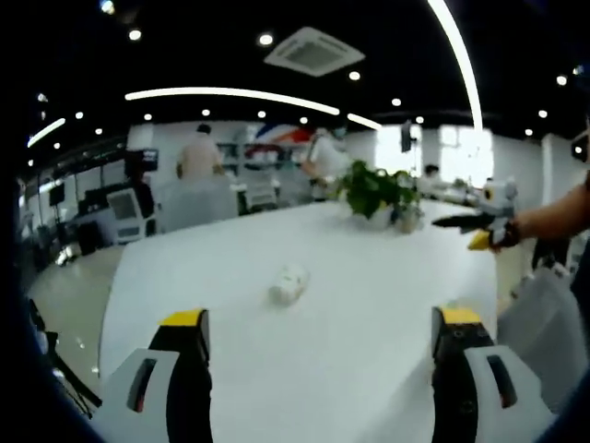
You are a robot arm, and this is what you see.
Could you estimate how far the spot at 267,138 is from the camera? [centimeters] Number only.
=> 530.9
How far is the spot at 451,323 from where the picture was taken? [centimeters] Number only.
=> 7.0
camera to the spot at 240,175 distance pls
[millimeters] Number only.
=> 4937
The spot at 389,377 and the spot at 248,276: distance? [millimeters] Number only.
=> 408
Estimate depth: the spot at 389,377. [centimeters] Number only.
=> 20.7
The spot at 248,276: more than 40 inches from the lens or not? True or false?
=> False
